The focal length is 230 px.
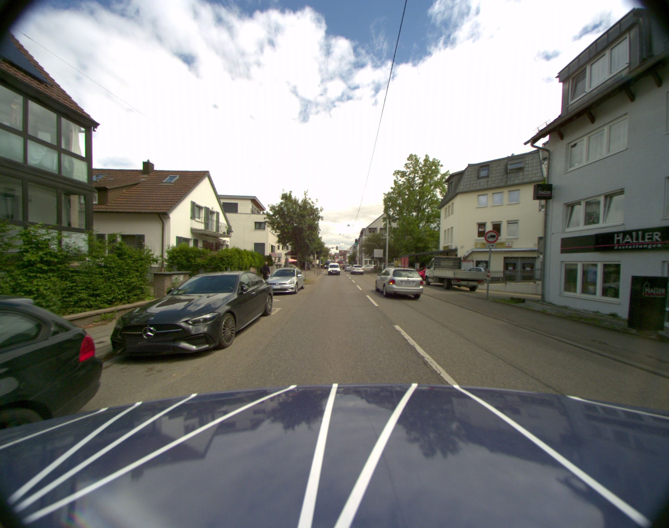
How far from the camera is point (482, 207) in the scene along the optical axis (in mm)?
23312

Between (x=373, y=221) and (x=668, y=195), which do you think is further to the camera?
(x=373, y=221)

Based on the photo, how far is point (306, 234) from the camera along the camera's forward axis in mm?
18757

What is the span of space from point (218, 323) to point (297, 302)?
20.7 ft

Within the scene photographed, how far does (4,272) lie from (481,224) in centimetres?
3294

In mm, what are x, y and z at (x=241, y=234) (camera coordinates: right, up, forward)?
(-12168, 4159, 30298)

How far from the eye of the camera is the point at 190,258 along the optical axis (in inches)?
509

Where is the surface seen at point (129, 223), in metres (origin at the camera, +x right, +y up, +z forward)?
(-13.40, 2.78, 15.30)

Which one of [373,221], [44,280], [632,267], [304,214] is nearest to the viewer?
[44,280]

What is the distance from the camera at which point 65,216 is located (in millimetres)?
9185

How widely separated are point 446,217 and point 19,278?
1285 inches

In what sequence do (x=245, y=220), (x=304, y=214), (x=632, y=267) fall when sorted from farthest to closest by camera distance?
(x=245, y=220), (x=304, y=214), (x=632, y=267)

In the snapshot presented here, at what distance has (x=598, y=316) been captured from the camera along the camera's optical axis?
28.9 ft

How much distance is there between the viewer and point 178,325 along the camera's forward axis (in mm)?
3868

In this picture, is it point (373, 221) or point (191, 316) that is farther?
point (373, 221)

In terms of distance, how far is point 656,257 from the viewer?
7.33 m

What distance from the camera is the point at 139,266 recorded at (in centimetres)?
759

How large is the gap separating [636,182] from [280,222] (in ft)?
55.9

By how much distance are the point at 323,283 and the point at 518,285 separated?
14.4 metres

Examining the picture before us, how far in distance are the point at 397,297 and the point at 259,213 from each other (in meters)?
31.7

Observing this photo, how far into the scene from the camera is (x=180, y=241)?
16276 mm

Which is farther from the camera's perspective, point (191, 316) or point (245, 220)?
point (245, 220)

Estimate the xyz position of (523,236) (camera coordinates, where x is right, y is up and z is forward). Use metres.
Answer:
(17.06, 2.73, 21.35)
